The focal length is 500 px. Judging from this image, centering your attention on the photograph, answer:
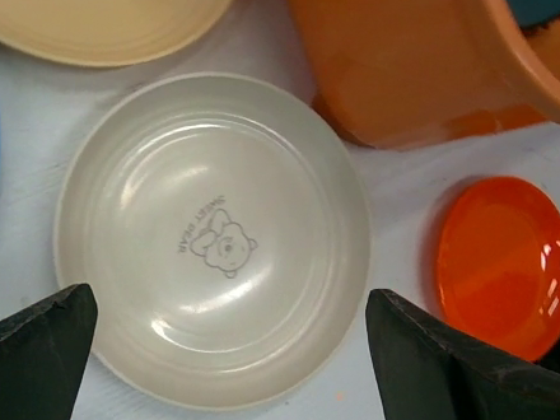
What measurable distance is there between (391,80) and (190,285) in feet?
0.54

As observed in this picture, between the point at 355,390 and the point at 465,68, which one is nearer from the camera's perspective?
the point at 465,68

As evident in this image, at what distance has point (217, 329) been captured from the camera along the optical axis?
1.005 ft

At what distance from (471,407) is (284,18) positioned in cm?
31.8

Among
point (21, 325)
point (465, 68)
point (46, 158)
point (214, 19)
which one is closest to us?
point (21, 325)

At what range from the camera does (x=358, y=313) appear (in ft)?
1.16

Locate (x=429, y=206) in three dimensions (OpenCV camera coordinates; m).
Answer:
(0.115, -0.002, 0.395)

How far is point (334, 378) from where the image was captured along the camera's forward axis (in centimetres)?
34.1

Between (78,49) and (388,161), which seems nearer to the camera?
(78,49)

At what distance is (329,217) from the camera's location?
348mm

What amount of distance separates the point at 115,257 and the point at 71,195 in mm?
44

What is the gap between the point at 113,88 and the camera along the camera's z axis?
295 mm

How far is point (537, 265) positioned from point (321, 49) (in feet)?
0.88

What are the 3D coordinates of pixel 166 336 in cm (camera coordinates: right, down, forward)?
(-6.8, 7.6, 29.1)

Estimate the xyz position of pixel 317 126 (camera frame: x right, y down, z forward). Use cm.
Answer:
(2.4, -5.3, 32.9)

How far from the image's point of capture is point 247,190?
1.066ft

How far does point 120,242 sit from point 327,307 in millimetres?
141

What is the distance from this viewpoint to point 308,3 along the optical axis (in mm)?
307

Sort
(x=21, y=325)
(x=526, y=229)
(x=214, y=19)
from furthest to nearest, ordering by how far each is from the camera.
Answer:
(x=526, y=229) > (x=214, y=19) > (x=21, y=325)

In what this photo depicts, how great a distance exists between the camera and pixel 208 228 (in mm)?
310

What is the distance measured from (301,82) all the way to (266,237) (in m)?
0.11

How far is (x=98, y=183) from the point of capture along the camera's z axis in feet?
0.92

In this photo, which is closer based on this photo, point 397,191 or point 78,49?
point 78,49
